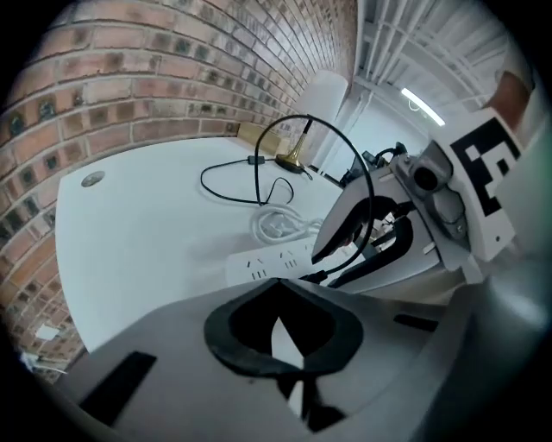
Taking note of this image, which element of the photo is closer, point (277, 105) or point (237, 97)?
point (237, 97)

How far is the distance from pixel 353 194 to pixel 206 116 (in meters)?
0.540

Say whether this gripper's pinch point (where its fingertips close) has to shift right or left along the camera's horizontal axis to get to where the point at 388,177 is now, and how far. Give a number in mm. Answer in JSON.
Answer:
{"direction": "right", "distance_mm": 90}

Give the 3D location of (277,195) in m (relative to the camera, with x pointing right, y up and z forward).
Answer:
(0.001, 0.051, 0.315)

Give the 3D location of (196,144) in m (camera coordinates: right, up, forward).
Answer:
(-0.268, 0.239, 0.360)

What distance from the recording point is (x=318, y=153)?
3.197 m

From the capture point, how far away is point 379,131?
2.296 meters

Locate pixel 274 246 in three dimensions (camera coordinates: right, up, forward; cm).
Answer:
(-0.3, -4.1, 17.1)

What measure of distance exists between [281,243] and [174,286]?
0.468 feet

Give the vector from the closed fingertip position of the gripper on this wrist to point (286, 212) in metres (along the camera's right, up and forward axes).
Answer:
(0.007, 0.059, 0.084)

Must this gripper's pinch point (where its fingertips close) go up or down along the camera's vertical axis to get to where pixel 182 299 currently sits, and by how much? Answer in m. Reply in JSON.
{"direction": "down", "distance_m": 0.032}

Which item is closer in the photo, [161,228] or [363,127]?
[161,228]

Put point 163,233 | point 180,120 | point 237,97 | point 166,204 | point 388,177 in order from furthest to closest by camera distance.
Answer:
1. point 237,97
2. point 180,120
3. point 166,204
4. point 163,233
5. point 388,177

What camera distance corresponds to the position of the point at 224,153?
1.265 ft

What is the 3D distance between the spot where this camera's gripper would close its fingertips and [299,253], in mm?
70

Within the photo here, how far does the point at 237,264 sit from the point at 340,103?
569mm

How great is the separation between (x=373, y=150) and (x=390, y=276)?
3.759 metres

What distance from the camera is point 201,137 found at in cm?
41.4

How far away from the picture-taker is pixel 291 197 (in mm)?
338

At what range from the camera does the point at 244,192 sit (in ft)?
0.897

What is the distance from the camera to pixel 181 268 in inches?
4.90

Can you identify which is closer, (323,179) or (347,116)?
(323,179)

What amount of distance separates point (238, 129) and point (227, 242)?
606mm

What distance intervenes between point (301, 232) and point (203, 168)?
0.881ft

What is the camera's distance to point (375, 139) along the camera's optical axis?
7.930 ft

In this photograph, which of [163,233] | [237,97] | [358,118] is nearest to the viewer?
[163,233]

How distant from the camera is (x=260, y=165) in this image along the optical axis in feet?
1.361
